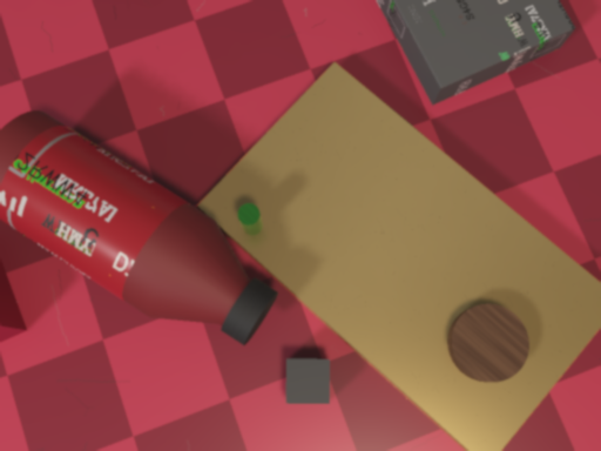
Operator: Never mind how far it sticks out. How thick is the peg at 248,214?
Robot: ~1 centimeter
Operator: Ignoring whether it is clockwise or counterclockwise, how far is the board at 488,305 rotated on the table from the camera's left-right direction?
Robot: ~42°
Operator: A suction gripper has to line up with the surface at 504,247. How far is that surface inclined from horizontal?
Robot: ~0°
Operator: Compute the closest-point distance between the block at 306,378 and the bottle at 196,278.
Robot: ~2 centimeters
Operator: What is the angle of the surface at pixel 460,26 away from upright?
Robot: ~90°
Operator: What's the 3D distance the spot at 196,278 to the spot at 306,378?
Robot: ~7 centimeters
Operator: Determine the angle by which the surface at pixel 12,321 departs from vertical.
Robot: ~0°
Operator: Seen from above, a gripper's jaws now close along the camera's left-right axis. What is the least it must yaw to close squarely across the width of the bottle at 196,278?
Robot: ~57°
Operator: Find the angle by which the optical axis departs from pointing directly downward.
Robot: ~12°
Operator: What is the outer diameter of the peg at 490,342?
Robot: ~4 centimeters
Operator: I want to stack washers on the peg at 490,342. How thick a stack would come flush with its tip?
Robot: ~1 centimeter
